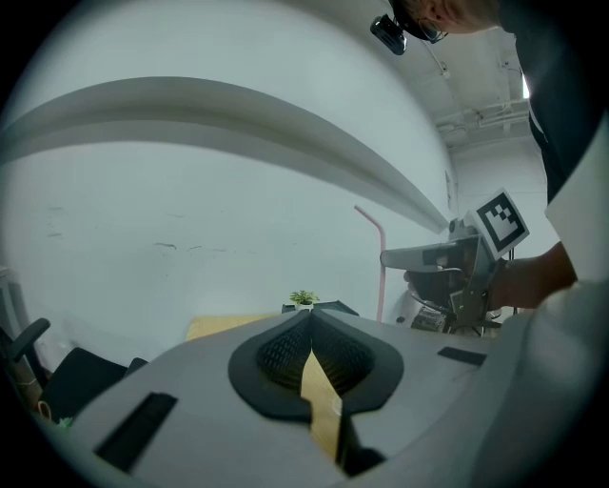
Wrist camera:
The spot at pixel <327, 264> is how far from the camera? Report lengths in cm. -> 66.9
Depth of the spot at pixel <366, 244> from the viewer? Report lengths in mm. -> 805
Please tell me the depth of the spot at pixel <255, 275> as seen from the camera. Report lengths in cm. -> 51.0
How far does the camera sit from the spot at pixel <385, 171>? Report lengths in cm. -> 71.3
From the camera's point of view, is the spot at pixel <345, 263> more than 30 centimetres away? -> yes
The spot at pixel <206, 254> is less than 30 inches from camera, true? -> yes
